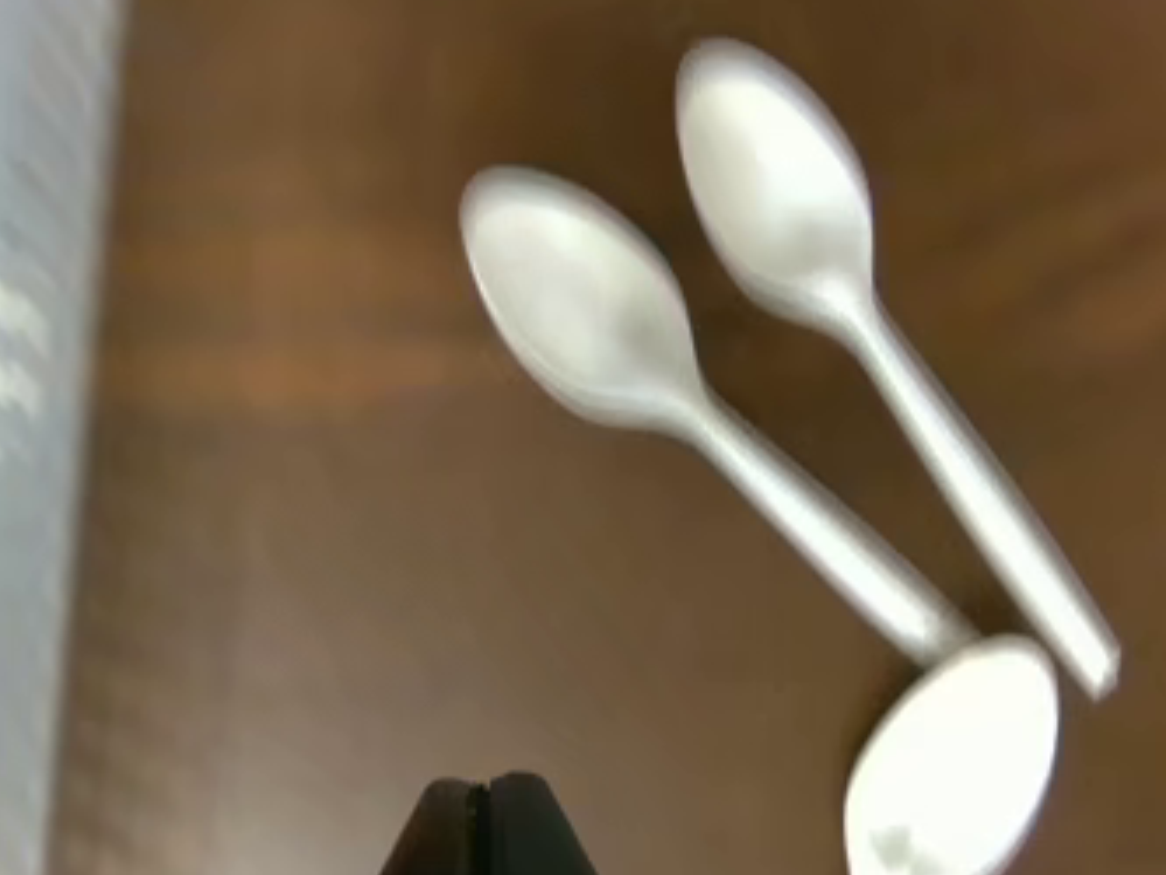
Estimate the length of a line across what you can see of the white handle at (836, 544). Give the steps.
Physical span ~ 8.1 cm
Edges: (689, 410), (949, 648)
Apparent span = sqrt((949 - 689)**2 + (648 - 410)**2) = 352 px
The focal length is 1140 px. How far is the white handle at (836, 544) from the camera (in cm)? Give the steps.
Distance from the camera = focal length * physical span / apparent span = 1140 * 8.1 / 352 = 26.2 cm
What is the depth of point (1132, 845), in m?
0.255
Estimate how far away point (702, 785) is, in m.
0.257
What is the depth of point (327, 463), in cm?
26.5
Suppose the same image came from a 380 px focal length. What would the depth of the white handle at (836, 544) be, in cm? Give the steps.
Distance from the camera = focal length * physical span / apparent span = 380 * 8.1 / 352 = 8.7 cm
